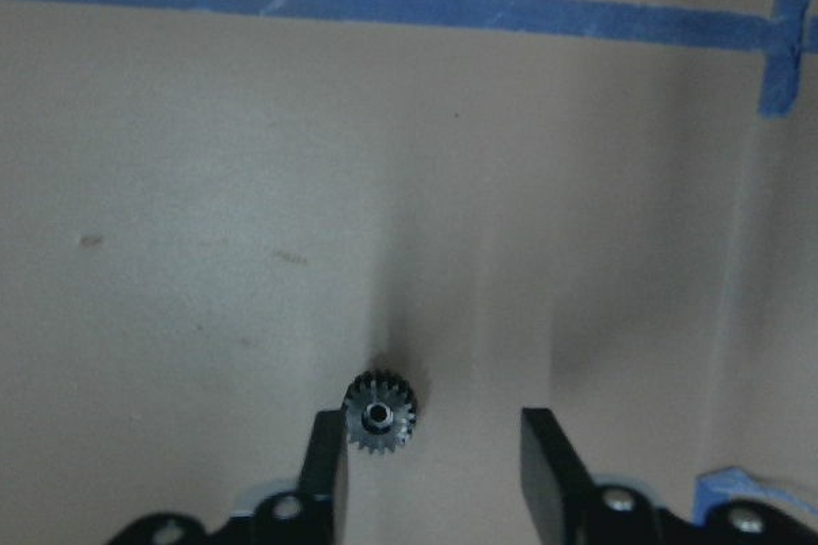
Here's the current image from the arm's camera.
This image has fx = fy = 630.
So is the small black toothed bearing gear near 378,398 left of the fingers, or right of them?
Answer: Left.
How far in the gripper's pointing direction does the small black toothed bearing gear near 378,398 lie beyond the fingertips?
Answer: Around 17 mm.
